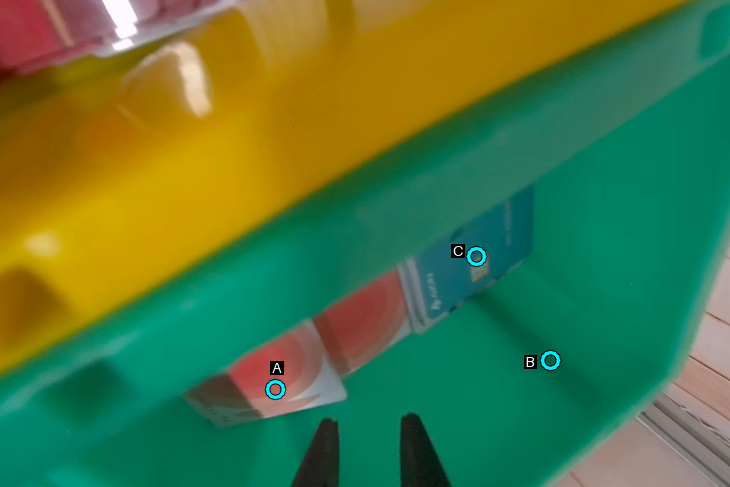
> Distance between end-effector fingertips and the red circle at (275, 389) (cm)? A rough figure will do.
5 cm
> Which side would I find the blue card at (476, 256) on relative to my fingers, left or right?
right
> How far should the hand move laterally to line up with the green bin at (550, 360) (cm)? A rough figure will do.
right by 7 cm
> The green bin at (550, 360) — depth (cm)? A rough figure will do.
13 cm
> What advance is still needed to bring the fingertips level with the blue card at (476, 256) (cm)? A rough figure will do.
6 cm
